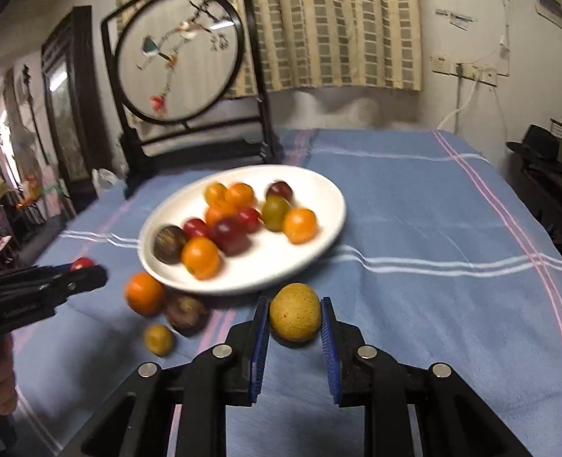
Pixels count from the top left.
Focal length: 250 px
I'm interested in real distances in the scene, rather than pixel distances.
Pixel (322,58) and pixel (439,59) are 516 mm apart.
From the camera's viewpoint, the farther of pixel (218,85) and pixel (148,321) is pixel (218,85).
Of the two, pixel (475,271) and pixel (439,59), the farther is pixel (439,59).
